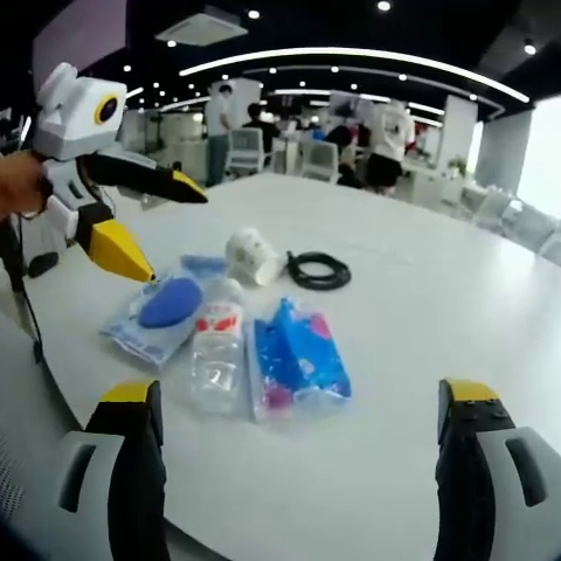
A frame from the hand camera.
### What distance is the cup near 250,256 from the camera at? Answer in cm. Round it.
38

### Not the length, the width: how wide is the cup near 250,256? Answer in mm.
64

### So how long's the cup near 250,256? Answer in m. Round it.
0.10

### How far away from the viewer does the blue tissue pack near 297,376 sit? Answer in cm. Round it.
21

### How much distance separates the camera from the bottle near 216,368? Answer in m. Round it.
0.21

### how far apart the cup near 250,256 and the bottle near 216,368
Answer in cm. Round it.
20

